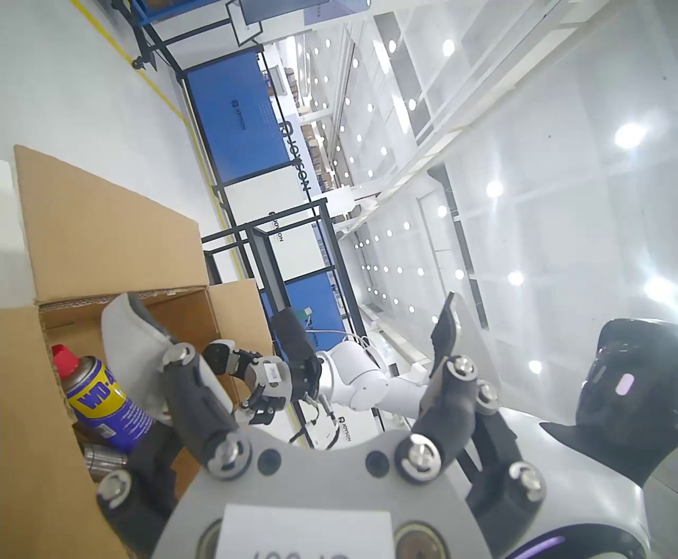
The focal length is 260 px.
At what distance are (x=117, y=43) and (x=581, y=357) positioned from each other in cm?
689.7

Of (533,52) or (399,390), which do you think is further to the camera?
(533,52)

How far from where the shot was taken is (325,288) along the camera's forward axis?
3.276 m

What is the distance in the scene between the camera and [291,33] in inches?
114.15

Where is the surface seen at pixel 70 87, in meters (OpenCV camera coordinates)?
(-1.390, -1.083, 1.226)

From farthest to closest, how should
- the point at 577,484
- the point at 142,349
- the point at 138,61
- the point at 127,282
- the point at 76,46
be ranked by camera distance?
the point at 138,61
the point at 76,46
the point at 577,484
the point at 127,282
the point at 142,349

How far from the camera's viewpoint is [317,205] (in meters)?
1.059

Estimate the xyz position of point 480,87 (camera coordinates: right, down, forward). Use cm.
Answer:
(256.0, -321.4, 391.0)

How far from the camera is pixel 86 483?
0.515 ft

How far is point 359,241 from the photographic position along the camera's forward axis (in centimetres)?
715.3

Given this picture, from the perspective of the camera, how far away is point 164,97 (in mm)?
2398

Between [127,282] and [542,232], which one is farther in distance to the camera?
[542,232]

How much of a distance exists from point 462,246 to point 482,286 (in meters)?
0.979

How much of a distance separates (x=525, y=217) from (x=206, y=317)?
215.43 inches

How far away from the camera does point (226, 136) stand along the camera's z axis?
3.018 metres

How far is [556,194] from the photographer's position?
3.833 m

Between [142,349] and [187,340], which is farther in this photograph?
[187,340]

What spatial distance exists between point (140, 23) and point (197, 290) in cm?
303.1

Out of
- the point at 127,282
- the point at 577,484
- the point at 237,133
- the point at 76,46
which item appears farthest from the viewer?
the point at 237,133

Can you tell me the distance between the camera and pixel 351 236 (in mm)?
7148

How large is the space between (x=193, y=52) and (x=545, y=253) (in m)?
5.841

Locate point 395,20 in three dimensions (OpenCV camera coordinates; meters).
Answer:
(1.236, -4.567, 4.072)

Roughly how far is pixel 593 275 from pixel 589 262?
0.658 feet
